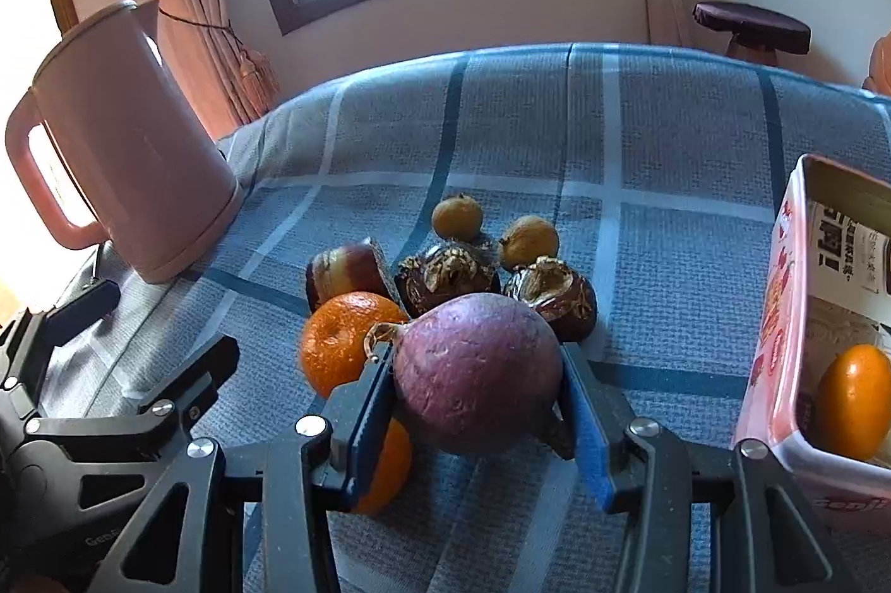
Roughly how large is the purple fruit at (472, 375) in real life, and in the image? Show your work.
Physical span ≈ 4.5 cm
Opposite edges: (397, 401), (558, 347)
Span in pixels = sqrt((558 - 397)^2 + (401 - 347)^2) = 170 px
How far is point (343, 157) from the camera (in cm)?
27.4
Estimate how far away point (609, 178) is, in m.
0.206
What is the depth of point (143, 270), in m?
0.250
